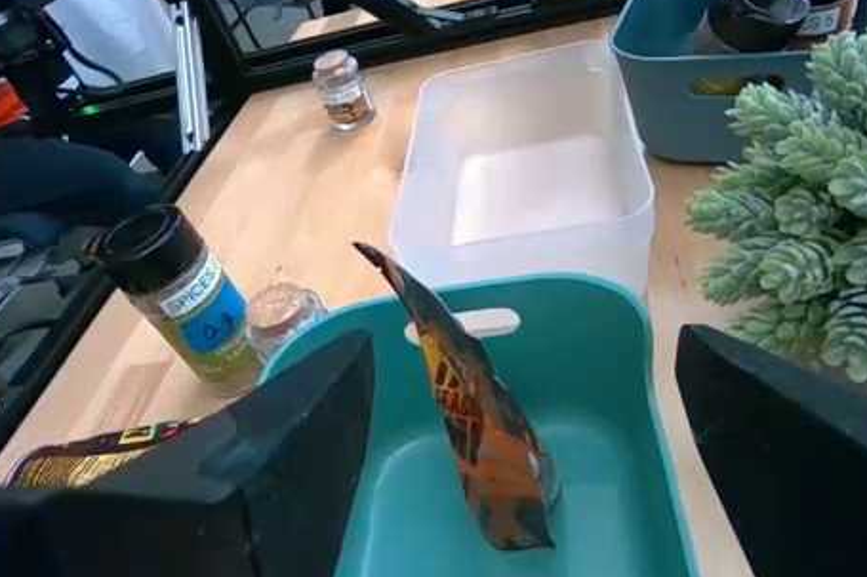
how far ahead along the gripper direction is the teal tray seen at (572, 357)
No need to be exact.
12 cm
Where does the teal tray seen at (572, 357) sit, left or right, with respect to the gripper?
right
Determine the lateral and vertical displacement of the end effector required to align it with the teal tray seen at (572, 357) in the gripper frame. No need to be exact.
3 cm to the right, 7 cm down
